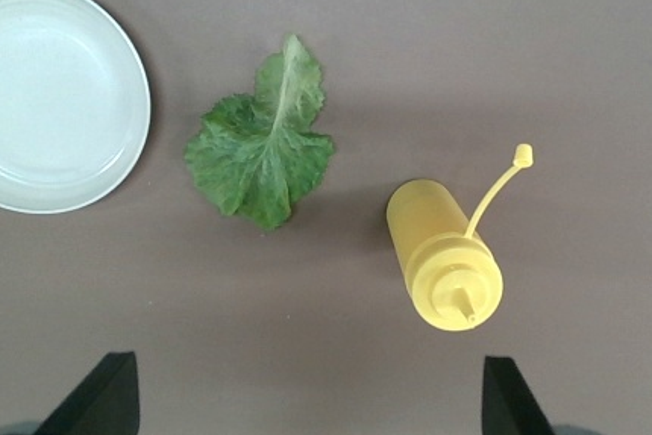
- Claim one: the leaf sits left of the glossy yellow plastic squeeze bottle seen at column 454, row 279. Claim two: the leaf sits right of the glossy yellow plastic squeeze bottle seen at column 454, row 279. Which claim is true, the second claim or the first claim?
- The first claim.
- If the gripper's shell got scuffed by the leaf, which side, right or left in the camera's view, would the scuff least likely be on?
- Right.
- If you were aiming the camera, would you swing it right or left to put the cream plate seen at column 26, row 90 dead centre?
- Left.
